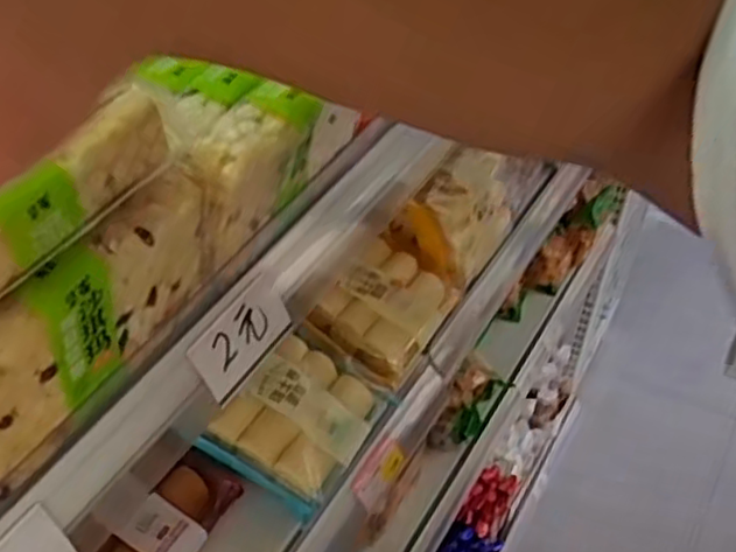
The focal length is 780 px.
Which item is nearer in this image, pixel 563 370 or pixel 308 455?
pixel 308 455

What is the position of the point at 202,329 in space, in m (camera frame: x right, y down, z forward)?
(-0.084, 0.027, 0.381)

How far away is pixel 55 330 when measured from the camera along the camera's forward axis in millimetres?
277

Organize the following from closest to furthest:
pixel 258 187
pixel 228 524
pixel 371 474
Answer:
pixel 258 187
pixel 228 524
pixel 371 474

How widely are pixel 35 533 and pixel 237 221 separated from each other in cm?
17.1

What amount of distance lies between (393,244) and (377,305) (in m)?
0.099

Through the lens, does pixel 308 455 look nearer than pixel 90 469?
No

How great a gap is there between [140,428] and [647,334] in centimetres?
187.0

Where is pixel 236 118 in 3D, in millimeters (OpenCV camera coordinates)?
(-63, -73, 366)

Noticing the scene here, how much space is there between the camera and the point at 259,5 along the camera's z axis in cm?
24.0

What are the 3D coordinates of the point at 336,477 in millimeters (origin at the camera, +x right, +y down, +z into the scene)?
(-28, 167, 631)

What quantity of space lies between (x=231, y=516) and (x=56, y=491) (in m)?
0.312

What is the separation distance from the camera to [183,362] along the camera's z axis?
1.212 ft

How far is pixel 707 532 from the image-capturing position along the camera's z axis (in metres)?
1.645

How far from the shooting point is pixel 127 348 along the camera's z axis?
33.4 centimetres

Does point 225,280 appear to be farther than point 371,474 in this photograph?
No

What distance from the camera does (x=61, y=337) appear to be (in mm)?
281

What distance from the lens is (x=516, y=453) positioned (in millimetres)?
1562

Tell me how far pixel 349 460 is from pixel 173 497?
149 mm

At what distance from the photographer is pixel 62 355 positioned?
286 millimetres

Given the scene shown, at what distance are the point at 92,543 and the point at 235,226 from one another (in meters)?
0.304

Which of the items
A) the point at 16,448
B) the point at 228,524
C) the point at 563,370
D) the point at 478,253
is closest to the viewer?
the point at 16,448

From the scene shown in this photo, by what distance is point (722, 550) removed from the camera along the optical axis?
162.5cm
